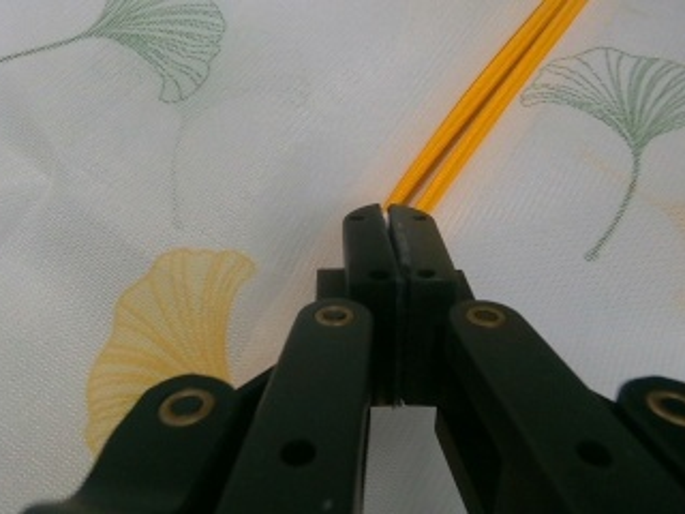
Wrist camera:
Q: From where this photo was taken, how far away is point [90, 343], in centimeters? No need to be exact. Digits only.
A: 10
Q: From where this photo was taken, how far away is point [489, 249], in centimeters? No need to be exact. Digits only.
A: 12
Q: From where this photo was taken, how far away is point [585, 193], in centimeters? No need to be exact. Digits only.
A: 12
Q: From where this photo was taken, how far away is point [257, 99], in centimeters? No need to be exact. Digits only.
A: 12
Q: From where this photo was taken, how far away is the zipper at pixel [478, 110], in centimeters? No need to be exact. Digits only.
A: 13
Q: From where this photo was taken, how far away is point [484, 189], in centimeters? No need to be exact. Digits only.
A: 12
